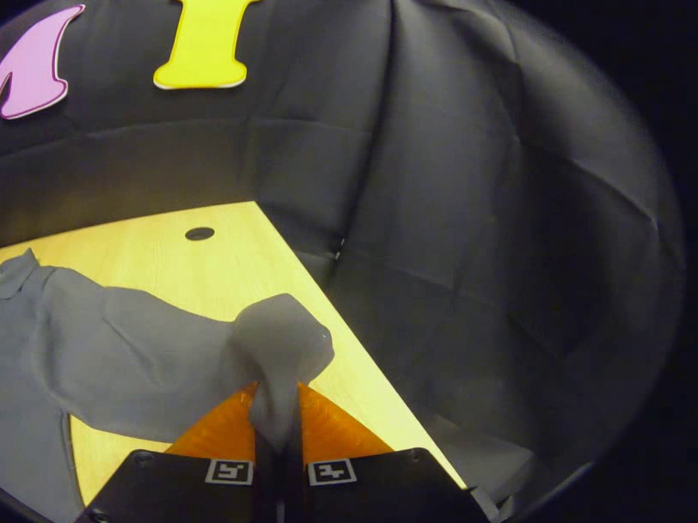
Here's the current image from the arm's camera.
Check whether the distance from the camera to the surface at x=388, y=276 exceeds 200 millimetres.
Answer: yes
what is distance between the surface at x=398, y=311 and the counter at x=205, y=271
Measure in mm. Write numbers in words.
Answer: three hundred seventy-nine millimetres
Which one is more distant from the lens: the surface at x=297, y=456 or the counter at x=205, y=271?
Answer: the counter at x=205, y=271
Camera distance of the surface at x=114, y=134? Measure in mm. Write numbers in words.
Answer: two hundred ninety-eight millimetres
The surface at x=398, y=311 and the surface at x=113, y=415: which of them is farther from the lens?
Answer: the surface at x=398, y=311
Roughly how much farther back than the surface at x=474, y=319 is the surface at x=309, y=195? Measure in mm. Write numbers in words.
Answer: one hundred twenty-six millimetres
